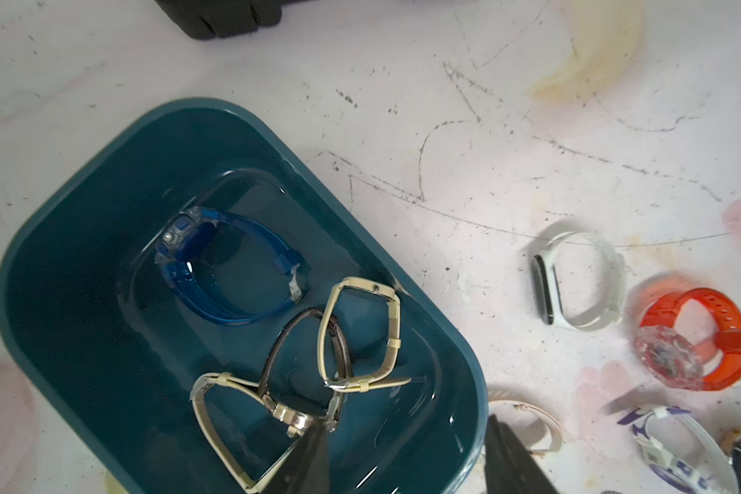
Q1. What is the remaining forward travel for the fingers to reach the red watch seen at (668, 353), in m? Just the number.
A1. 0.106

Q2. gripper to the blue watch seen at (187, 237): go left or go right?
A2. left

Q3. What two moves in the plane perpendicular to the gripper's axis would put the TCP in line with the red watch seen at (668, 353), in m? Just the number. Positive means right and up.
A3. 0.171, -0.065

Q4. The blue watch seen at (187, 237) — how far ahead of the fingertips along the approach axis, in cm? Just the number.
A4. 12.6

